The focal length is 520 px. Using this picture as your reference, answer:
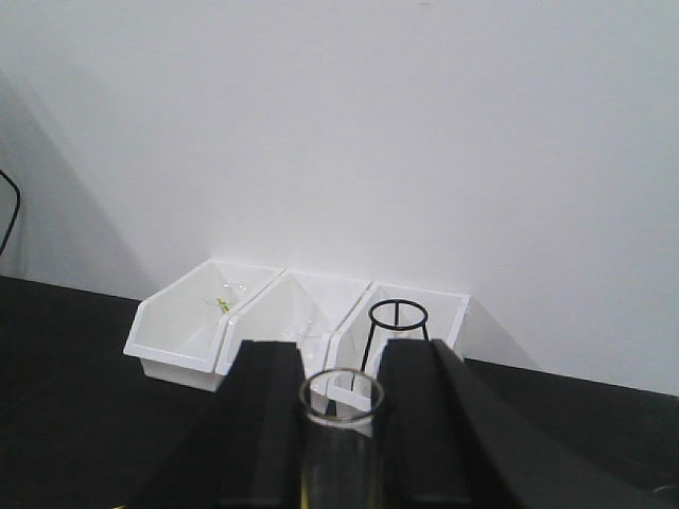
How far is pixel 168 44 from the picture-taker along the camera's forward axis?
0.85 meters

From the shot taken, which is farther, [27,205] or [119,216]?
[27,205]

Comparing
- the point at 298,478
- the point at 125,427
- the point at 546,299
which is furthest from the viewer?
the point at 546,299

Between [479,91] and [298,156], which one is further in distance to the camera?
[298,156]

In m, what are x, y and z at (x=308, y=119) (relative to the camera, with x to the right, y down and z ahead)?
(-0.049, -0.186, 0.807)

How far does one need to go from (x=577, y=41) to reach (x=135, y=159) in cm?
73.7

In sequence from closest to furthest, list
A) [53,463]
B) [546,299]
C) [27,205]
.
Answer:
1. [53,463]
2. [546,299]
3. [27,205]

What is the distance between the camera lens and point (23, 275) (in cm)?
117.2

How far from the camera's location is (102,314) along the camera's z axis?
3.344 ft

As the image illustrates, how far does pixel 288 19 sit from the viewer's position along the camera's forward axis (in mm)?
766

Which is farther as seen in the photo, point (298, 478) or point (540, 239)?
point (540, 239)

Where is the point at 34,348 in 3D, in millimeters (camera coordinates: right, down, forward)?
(-528, 188, 910)

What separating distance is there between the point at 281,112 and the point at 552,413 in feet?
1.93

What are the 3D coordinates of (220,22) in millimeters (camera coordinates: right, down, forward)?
(-184, -333, 805)

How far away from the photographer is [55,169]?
3.376 feet

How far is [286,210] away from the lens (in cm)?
87.6

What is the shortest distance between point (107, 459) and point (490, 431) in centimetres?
70.0

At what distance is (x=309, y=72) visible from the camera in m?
0.78

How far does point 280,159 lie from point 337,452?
77.4 centimetres

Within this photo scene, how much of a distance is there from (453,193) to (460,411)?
27.40 inches

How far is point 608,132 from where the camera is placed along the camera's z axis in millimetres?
670

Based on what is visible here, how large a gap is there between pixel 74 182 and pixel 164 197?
0.685ft

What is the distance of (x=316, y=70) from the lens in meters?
0.78
